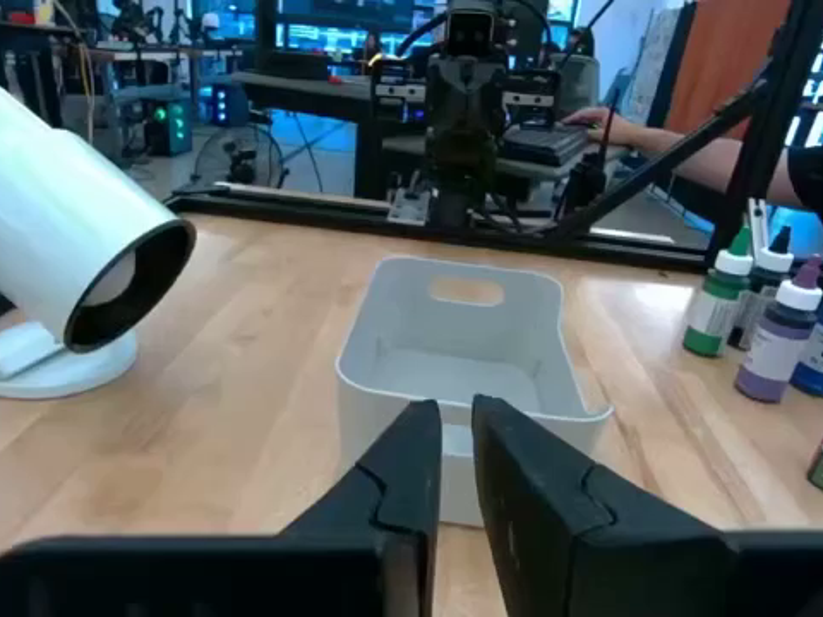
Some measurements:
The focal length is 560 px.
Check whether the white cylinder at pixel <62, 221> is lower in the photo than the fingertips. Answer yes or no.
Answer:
no
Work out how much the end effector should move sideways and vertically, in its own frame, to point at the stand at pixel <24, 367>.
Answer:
26 centimeters to the left, 10 centimeters down
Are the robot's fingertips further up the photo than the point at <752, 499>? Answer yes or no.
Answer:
yes
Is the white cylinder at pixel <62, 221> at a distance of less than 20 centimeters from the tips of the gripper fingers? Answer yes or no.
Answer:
no
